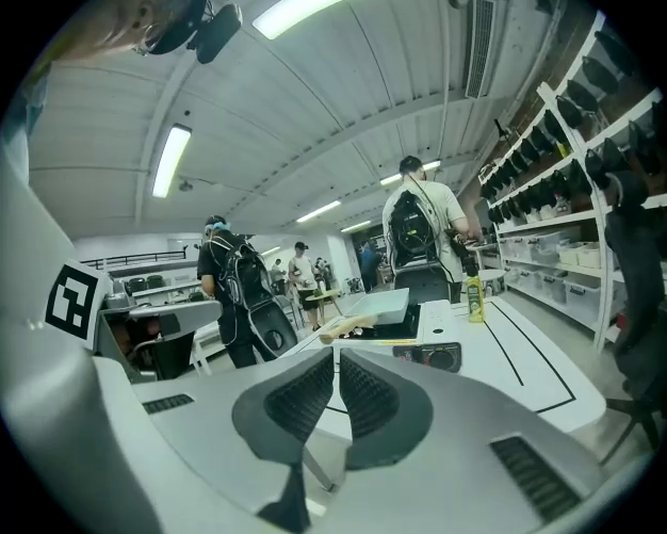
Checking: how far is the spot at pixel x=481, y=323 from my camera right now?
0.4 metres
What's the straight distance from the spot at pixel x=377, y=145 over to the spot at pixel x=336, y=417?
3.4 metres
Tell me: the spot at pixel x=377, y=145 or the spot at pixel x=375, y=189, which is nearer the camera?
the spot at pixel x=377, y=145
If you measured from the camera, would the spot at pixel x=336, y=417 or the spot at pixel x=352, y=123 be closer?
the spot at pixel x=336, y=417
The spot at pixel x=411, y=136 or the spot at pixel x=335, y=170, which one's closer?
the spot at pixel x=411, y=136
